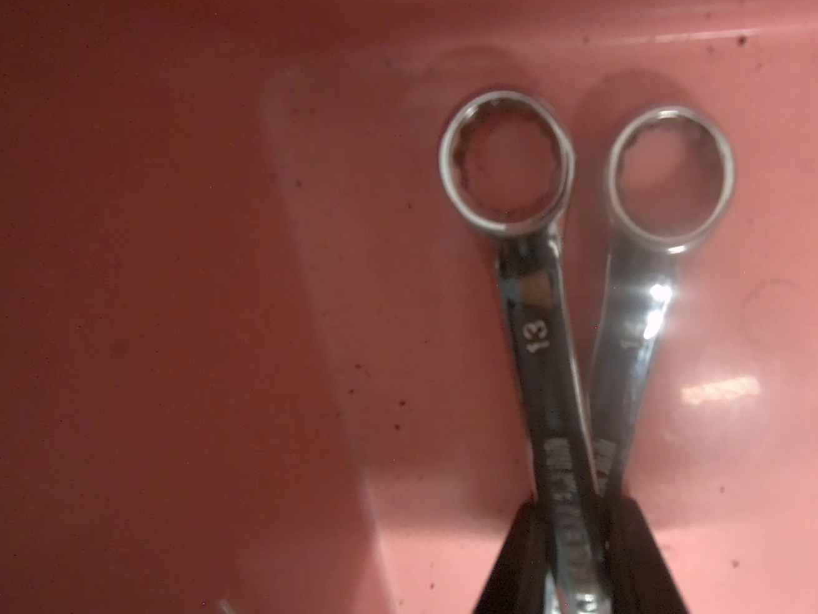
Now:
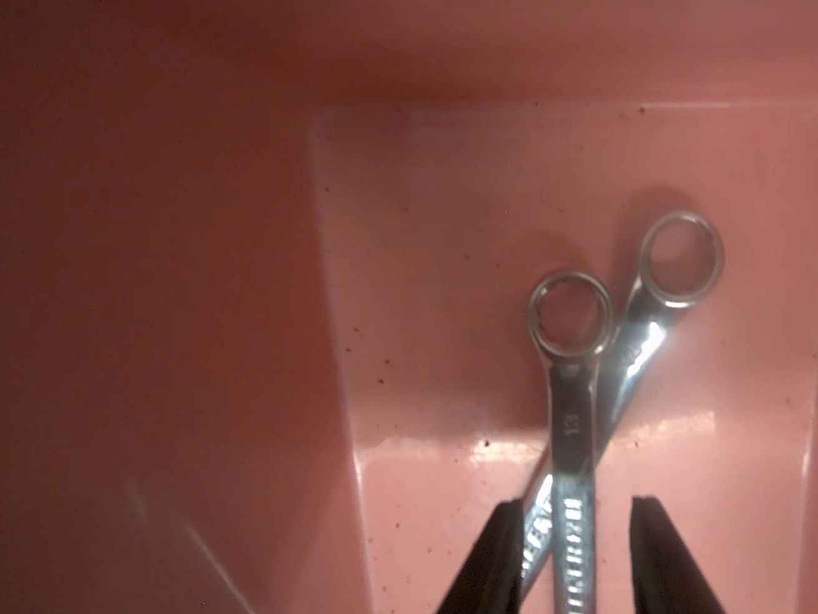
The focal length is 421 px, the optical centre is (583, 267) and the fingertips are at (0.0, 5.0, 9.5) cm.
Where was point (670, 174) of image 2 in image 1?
[774, 130]
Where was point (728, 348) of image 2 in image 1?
out of view
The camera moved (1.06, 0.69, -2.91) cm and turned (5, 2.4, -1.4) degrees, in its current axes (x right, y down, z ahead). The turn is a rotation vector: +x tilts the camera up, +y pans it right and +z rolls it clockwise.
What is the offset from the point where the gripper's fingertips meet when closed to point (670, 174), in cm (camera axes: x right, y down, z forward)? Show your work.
Match in image 1: (774, 130)
Lens distortion: small
Without the rotation = (774, 130) rotated by (-5, -2.4, 1.4) degrees = (752, 176)
Parallax in x = 752 - 670 = 82 px
Pixels from centre = 752 - 583 = 169 px
Depth = (focal length * move right - pixels from centre * move ahead) / parallax = (421 * 1.06 - 169 * (-2.91)) / 82 = (446.26 - (-491.79)) / 82 = 938.05 / 82 = 11.4 cm
Right of the camera = (x - centre x) * depth / focal length = (670 - 583) * 11.4 / 421 = 2.4 cm
Down from the camera = (y - centre y) * depth / focal length = (174 - 267) * 11.4 / 421 = -2.5 cm
From the fingertips = (right, down, depth) - fingertips = (2.4, -2.5, 11.4) - (0.0, 5.0, 9.5) = (2.4, -7.5, 1.9) cm
Is that point where the fingertips would close? no
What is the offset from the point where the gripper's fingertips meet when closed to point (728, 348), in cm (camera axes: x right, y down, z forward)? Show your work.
Match in image 1: out of view, so can't triangulate
Depth: about 12.1 cm
Right of the camera = (x - centre x) * depth / focal length = (728 - 583) * 12.1 / 421 = 4.2 cm
Down from the camera = (y - centre y) * depth / focal length = (348 - 267) * 12.1 / 421 = 2.3 cm
From the fingertips = (right, down, depth) - fingertips = (4.2, 2.3, 12.1) - (0.0, 5.0, 9.5) = (4.2, -2.7, 2.6) cm
Is that point where the fingertips would close? no
